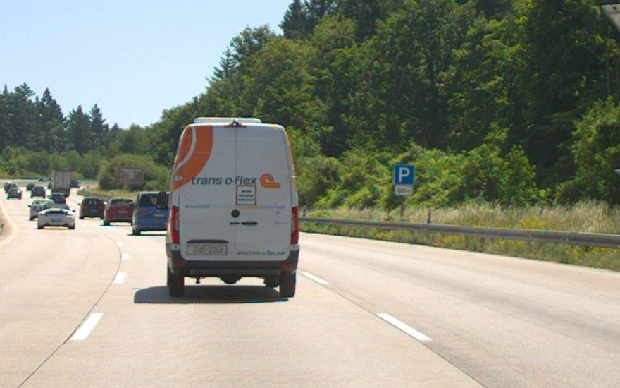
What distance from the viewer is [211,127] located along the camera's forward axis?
3462cm

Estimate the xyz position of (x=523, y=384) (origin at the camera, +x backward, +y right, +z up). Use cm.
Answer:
(-1986, 176, -155)

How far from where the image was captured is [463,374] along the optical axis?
69.1 feet

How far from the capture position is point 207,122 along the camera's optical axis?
113 feet

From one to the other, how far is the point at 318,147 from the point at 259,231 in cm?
147

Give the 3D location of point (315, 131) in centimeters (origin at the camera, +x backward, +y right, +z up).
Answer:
(-3492, 9, 89)

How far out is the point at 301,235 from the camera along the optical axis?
34512 millimetres

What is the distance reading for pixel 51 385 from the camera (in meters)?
19.4

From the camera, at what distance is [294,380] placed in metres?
20.2

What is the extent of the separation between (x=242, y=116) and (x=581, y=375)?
17961 mm

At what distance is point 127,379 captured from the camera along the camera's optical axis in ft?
66.3

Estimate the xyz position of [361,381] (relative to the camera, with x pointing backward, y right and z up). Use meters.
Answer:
(-20.13, 0.43, -1.55)

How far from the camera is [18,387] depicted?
63.7 ft

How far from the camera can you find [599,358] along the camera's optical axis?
23262 millimetres
